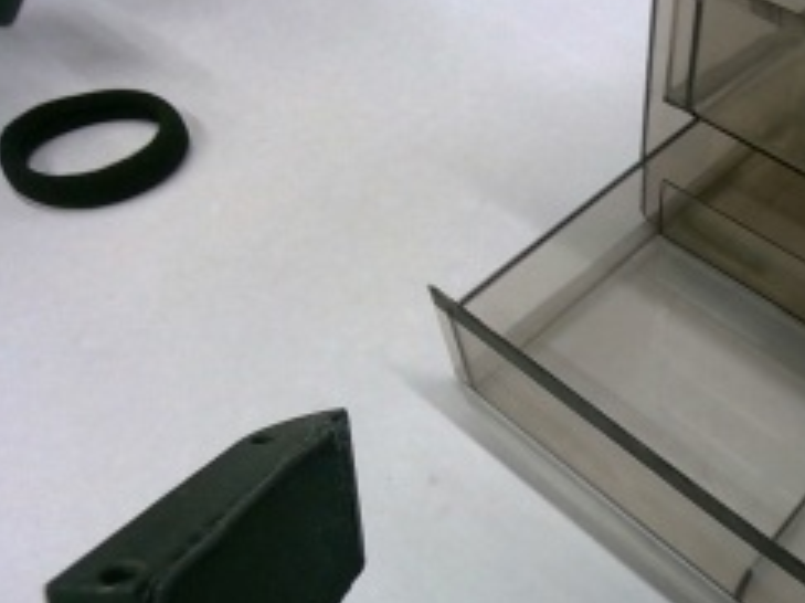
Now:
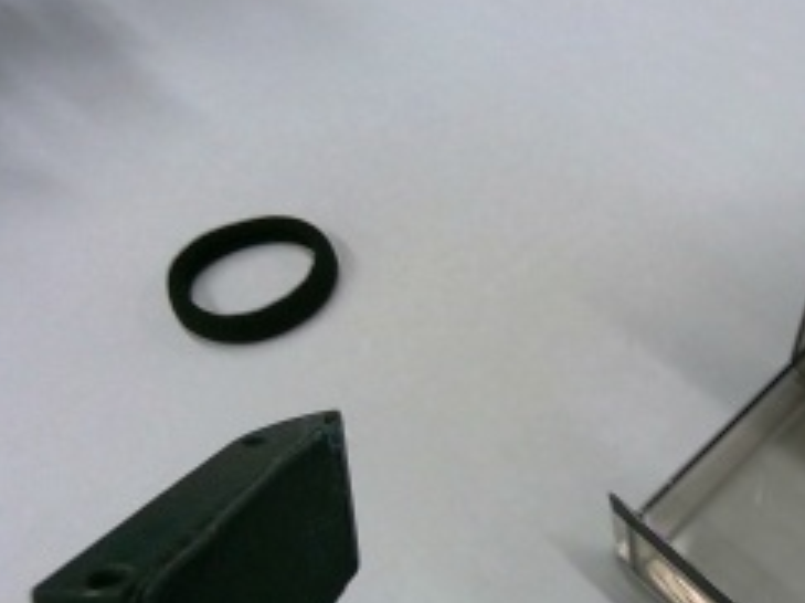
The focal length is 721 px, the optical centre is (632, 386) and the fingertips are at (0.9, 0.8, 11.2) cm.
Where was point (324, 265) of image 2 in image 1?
[173, 136]
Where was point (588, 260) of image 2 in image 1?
[447, 131]
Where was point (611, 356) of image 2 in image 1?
[465, 212]
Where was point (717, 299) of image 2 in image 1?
[574, 163]
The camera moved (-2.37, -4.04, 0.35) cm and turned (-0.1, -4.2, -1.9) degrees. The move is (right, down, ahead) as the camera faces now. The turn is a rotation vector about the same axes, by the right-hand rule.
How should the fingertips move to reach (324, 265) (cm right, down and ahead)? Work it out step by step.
In image 1: (173, 136)
Lens distortion: small
Without the rotation = (173, 136) rotated by (0.1, 4.2, 1.9) degrees = (252, 131)
Parallax in y = 131 - 265 = -134 px
Pixels from centre = 131 - 386 = -255 px
Depth = (focal length × move down - pixels from centre × move ahead) / parallax = (721 × (-4.04) - (-255) × 0.35) / (-134) = (-2912.84 - (-89.25)) / (-134) = -2823.59 / (-134) = 21.1 cm
Right of the camera = (x - centre x) × depth / focal length = (324 - 632) × 21.1 / 721 = -9.0 cm
Down from the camera = (y - centre y) × depth / focal length = (265 - 386) × 21.1 / 721 = -3.5 cm
From the fingertips = (right, down, depth) - fingertips = (-9.0, -3.5, 21.1) - (0.9, 0.8, 11.2) = (-9.9, -4.3, 9.9) cm
Is that point where the fingertips would close? no
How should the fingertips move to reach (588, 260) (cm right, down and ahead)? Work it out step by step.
In image 1: (447, 131)
Lens distortion: small
Without the rotation = (447, 131) rotated by (0.1, 4.2, 1.9) degrees = (511, 128)
Parallax in y = 128 - 260 = -132 px
Pixels from centre = 128 - 386 = -258 px
Depth = (focal length × move down - pixels from centre × move ahead) / parallax = (721 × (-4.04) - (-258) × 0.35) / (-132) = (-2912.84 - (-90.3)) / (-132) = -2822.54 / (-132) = 21.4 cm
Right of the camera = (x - centre x) × depth / focal length = (588 - 632) × 21.4 / 721 = -1.3 cm
Down from the camera = (y - centre y) × depth / focal length = (260 - 386) × 21.4 / 721 = -3.7 cm
From the fingertips = (right, down, depth) - fingertips = (-1.3, -3.7, 21.4) - (0.9, 0.8, 11.2) = (-2.2, -4.5, 10.2) cm
Is that point where the fingertips would close? no
